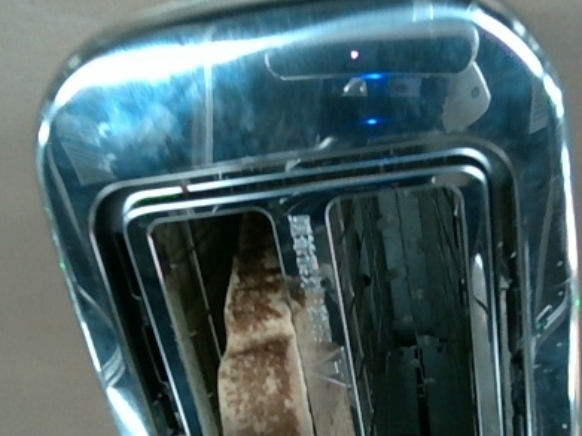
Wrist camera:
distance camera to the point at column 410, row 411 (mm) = 209
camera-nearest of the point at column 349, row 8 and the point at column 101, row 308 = point at column 349, row 8
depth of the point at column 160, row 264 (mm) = 176
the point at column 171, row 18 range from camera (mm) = 153
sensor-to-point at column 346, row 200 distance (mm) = 161
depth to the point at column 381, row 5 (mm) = 141
